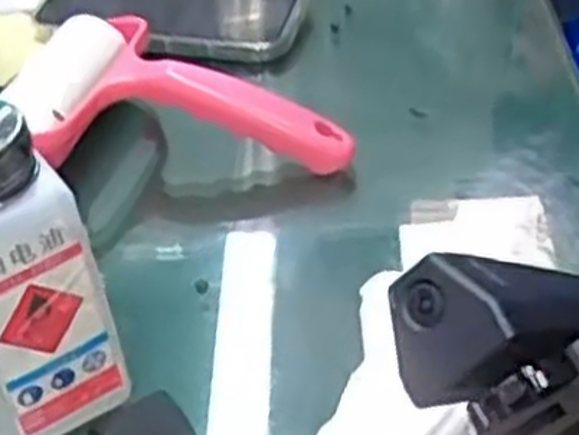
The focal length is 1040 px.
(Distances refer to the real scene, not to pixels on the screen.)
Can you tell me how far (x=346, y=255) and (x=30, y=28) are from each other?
0.364 meters

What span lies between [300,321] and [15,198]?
64.3 centimetres

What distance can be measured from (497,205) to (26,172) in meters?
0.566

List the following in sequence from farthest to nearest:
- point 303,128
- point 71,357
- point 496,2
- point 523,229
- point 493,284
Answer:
point 523,229, point 496,2, point 303,128, point 71,357, point 493,284

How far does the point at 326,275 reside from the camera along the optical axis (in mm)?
904

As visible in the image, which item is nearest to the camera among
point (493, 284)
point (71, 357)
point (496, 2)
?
point (493, 284)

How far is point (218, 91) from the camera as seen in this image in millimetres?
497

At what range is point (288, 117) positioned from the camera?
49.4 centimetres

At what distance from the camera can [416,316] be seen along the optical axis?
249 mm

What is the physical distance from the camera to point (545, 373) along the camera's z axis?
24.2 centimetres

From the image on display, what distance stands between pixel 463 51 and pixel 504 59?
0.039 m

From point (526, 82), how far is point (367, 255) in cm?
20.0

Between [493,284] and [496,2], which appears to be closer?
[493,284]

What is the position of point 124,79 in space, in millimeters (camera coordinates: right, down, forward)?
(-79, -66, 497)

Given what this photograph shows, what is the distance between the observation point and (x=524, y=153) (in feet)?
2.638

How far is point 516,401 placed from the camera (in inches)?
9.63

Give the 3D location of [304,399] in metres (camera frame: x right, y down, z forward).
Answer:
(0.014, 0.177, 1.020)

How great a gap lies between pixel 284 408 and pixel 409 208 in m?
0.300

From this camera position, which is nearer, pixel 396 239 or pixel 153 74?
pixel 153 74

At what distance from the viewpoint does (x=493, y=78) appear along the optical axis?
76.0 cm

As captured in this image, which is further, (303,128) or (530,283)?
(303,128)

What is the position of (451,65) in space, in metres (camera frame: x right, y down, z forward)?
(0.114, -0.107, 0.738)

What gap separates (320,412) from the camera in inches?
40.82
